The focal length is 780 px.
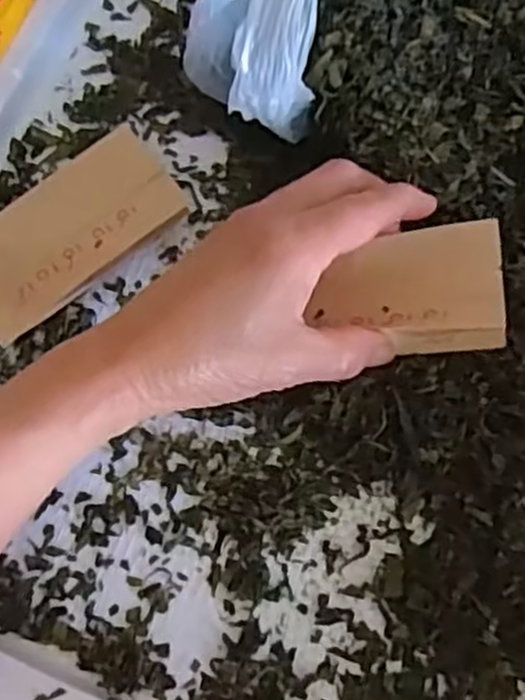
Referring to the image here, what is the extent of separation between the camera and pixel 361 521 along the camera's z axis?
34.6 centimetres

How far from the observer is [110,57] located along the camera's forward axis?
15.93 inches

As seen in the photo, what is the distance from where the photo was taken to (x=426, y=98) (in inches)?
15.04

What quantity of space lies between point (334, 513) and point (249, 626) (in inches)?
2.41

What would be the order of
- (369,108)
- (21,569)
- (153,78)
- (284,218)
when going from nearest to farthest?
(284,218), (21,569), (369,108), (153,78)

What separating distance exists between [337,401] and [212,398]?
0.229 feet

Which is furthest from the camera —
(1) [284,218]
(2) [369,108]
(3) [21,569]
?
(2) [369,108]

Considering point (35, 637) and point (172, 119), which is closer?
point (35, 637)

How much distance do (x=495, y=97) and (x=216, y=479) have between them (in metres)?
0.226

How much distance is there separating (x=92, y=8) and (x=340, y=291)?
0.673 feet

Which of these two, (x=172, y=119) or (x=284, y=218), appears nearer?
(x=284, y=218)

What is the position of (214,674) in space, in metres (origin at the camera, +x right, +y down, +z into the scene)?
(-0.020, 0.136, 0.321)

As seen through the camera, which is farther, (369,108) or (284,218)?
(369,108)

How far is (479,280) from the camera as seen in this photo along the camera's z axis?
33.3 centimetres

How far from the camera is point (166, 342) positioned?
11.14 inches

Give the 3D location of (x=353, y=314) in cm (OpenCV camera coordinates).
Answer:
(3.9, -1.6, 34.9)

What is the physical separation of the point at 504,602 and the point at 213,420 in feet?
0.476

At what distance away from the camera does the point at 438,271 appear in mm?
340

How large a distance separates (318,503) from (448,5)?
0.804 ft

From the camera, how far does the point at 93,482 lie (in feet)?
1.115

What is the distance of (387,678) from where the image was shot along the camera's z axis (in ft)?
1.073

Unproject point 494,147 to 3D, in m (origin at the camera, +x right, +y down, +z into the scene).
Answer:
(0.108, -0.095, 0.382)

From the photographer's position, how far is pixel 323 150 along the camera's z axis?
376 mm
